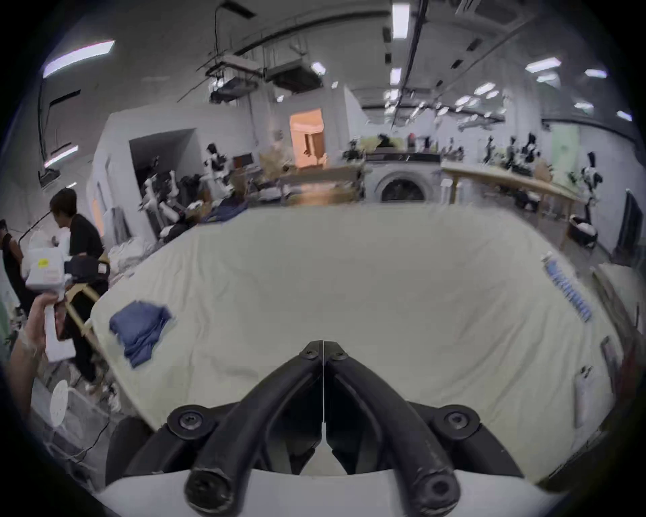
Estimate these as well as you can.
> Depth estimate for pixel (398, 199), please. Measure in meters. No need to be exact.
The depth is 1.35 m.
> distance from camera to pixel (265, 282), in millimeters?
Pixel (265, 282) sits about 479 mm away.
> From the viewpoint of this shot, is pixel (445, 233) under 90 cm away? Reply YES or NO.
YES
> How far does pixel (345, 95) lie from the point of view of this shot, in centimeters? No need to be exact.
I'd estimate 452 cm.
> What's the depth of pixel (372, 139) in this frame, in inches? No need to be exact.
It's about 248 in away.
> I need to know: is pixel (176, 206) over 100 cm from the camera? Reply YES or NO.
YES
